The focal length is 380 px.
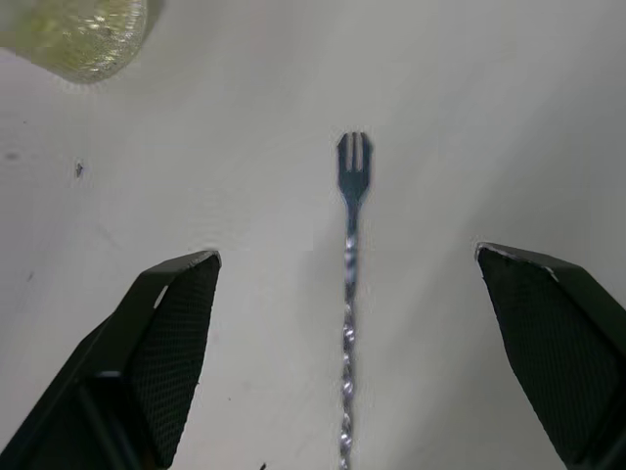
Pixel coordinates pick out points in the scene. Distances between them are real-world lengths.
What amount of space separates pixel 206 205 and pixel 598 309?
0.153m

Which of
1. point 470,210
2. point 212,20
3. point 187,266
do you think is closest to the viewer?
point 187,266

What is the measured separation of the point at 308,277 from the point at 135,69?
0.463ft

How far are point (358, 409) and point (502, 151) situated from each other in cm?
11.9

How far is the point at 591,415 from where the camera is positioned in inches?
2.50

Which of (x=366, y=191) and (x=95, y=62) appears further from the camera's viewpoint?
(x=95, y=62)

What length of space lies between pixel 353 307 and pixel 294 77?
0.106 metres

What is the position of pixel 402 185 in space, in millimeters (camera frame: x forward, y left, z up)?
(159, -37, 19)

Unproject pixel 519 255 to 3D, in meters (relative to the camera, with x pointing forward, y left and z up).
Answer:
(0.087, -0.047, -0.005)

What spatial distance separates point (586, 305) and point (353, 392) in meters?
0.110

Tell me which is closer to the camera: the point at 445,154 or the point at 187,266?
the point at 187,266

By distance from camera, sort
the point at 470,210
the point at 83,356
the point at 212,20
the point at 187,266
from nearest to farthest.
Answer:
the point at 83,356 < the point at 187,266 < the point at 470,210 < the point at 212,20

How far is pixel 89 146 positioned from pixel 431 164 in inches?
6.73

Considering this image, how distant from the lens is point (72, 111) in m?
0.202

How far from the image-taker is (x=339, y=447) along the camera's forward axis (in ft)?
0.515

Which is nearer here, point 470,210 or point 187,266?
point 187,266

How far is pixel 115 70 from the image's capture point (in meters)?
0.199

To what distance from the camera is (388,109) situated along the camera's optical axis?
16.3 centimetres

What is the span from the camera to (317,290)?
164 mm

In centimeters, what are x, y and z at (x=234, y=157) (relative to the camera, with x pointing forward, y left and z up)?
(17.8, 3.7, 3.5)

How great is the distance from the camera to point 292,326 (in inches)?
6.48

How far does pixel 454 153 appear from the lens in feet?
0.511

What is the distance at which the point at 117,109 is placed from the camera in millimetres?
196
